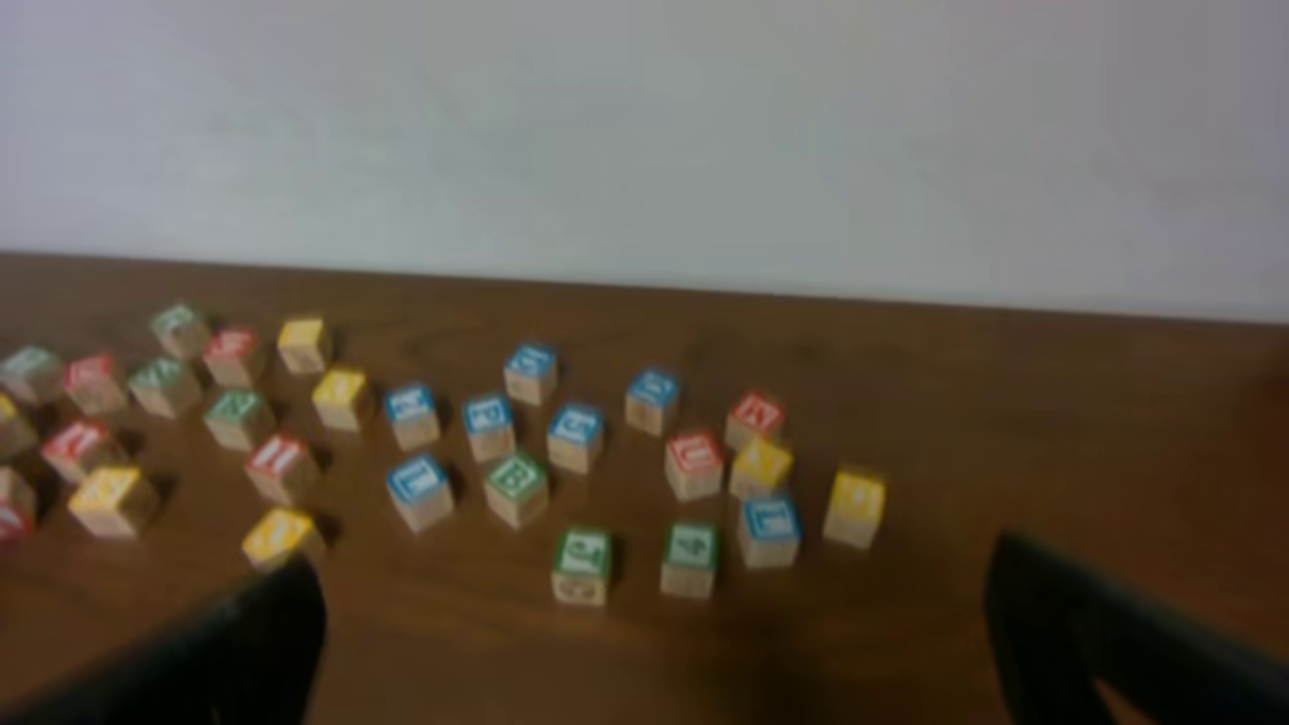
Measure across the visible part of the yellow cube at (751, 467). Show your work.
True size ~ 3.3 cm
Endpoints: (735, 459), (782, 482)
Size in pixels = sqrt((782 - 735)**2 + (482 - 459)**2) = 52 px
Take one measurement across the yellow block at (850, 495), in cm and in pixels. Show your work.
True size ~ 3.2 cm
Endpoints: (832, 491), (883, 502)
Size in pixels = sqrt((883 - 832)**2 + (502 - 491)**2) = 52 px
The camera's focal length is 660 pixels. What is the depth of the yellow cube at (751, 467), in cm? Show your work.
Depth = focal length * true size / size in pixels = 660 * 3.3 / 52 = 41.9 cm
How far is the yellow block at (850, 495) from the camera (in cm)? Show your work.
Depth = focal length * true size / size in pixels = 660 * 3.2 / 52 = 40.6 cm
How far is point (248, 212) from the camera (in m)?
0.612
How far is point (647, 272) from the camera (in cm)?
62.1
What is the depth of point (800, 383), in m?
0.532
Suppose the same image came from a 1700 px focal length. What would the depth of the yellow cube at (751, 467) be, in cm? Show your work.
Depth = focal length * true size / size in pixels = 1700 * 3.3 / 52 = 107.9 cm
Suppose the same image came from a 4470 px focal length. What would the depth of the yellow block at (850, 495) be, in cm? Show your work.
Depth = focal length * true size / size in pixels = 4470 * 3.2 / 52 = 275.1 cm
